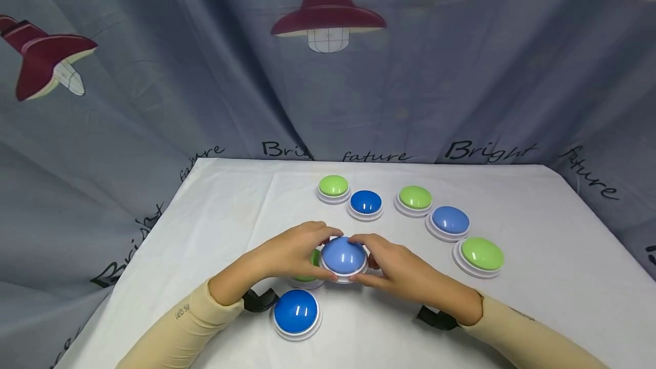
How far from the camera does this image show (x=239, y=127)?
640 millimetres

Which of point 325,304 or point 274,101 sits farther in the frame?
point 274,101

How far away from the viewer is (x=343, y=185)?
61.5 cm

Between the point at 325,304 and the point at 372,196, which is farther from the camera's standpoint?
the point at 372,196

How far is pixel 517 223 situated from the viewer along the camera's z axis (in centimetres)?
51.7

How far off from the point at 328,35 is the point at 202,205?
1.673 feet

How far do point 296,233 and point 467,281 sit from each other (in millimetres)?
345

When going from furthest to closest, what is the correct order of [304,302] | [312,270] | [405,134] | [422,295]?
1. [405,134]
2. [304,302]
3. [312,270]
4. [422,295]

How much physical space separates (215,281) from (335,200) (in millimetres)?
342

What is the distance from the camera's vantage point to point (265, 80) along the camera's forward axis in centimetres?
51.6

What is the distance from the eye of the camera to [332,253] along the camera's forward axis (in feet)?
1.375

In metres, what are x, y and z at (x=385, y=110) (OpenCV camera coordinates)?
(0.152, -0.193, 0.571)

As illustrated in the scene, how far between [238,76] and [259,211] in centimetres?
34.0

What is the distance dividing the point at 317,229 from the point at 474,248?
316 mm

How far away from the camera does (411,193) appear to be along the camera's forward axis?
0.581 metres

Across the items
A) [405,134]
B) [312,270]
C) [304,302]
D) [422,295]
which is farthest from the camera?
[405,134]

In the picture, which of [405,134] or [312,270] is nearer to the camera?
[312,270]

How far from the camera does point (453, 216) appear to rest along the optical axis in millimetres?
529

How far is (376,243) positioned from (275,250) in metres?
0.152

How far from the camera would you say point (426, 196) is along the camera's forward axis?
0.575m

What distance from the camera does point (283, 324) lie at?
0.406 m

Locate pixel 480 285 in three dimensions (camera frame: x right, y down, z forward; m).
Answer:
(0.297, 0.207, 0.451)

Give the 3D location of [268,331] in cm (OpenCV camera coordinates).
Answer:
(-8.7, 27.4, 40.8)
